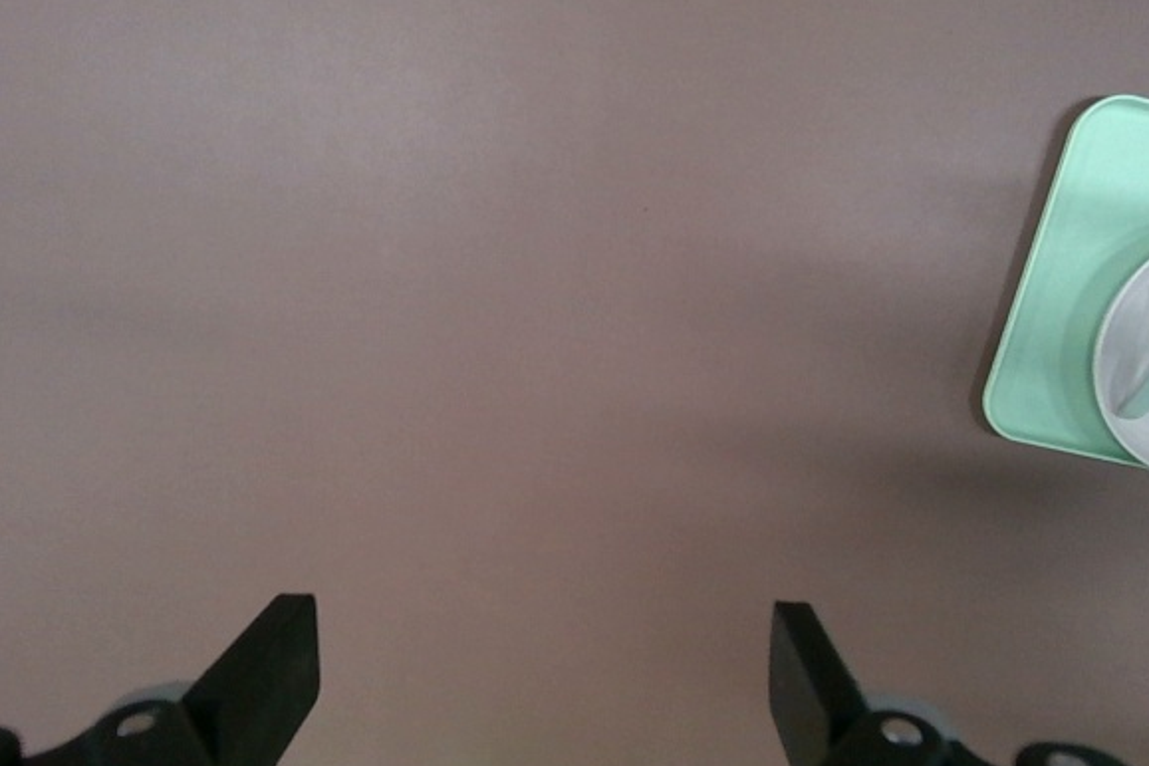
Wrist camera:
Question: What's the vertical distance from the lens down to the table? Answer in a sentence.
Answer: The lens's height over the table is 58.8 cm.

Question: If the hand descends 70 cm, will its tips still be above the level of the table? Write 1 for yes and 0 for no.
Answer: 0

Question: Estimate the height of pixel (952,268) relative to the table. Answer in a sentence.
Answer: Relative to the table, the height of pixel (952,268) is 0.0 cm.

